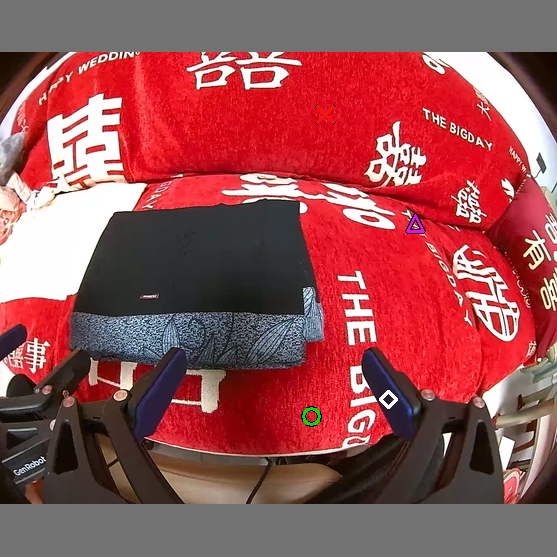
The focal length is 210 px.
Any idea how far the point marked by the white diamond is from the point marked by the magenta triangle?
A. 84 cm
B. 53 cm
B
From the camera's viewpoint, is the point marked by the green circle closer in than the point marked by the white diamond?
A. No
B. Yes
A
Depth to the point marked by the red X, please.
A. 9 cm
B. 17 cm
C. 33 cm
C
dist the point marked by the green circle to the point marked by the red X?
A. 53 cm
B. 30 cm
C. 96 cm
A
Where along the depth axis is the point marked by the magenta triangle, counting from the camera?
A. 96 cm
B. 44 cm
B
